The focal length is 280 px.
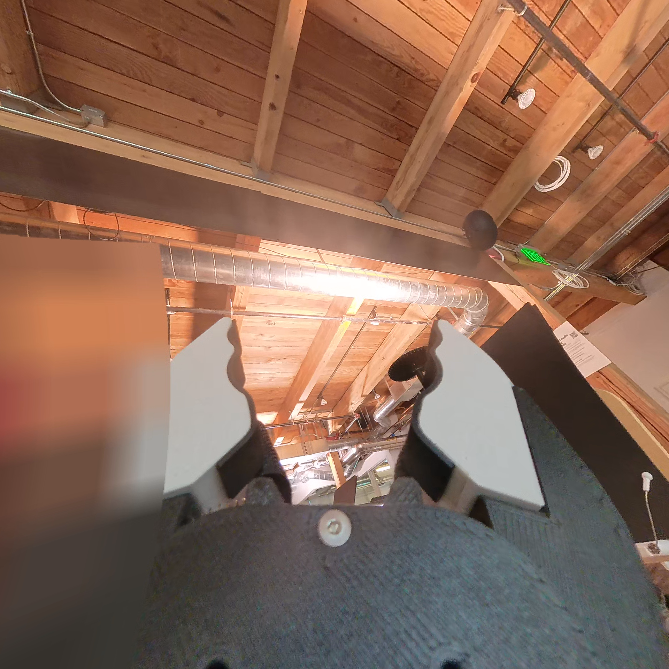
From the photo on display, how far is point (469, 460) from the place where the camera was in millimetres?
65

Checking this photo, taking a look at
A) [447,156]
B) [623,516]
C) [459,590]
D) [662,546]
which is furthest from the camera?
[447,156]

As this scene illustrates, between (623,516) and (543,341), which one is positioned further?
(543,341)

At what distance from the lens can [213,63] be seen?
170.6 centimetres

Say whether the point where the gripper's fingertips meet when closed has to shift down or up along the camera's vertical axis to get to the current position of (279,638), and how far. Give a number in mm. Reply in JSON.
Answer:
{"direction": "down", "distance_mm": 50}

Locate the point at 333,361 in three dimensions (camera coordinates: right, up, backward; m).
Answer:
(-0.020, -0.441, -4.643)

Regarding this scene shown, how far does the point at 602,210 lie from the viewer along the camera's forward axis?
152.19 inches

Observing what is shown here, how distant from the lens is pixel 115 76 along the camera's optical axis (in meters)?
1.628

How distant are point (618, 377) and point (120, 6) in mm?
3872

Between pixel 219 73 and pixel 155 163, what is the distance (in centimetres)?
72.7

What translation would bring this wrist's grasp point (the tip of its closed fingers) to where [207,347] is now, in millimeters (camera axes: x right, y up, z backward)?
(-46, -13, 43)

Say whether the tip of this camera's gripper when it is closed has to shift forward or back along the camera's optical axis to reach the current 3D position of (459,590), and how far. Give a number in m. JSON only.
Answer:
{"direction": "back", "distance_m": 0.102}

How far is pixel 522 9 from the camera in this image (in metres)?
1.604

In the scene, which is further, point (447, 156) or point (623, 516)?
point (447, 156)

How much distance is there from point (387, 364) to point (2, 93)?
14.269 feet

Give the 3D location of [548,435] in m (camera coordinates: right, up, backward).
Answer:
(0.055, -0.026, -0.072)

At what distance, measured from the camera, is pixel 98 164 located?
1381 millimetres

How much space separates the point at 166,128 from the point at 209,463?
2529 millimetres

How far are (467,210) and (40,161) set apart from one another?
344.4cm

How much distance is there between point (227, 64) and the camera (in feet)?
5.671

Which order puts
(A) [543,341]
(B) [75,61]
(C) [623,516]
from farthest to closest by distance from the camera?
(B) [75,61]
(A) [543,341]
(C) [623,516]

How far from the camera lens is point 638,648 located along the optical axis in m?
0.041

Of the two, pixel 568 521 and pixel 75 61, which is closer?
pixel 568 521

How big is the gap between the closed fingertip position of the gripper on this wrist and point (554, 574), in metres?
0.115

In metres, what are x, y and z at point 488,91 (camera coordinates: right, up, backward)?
(1.259, 1.985, -2.292)

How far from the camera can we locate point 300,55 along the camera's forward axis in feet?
5.880

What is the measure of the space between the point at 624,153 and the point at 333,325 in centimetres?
369.1
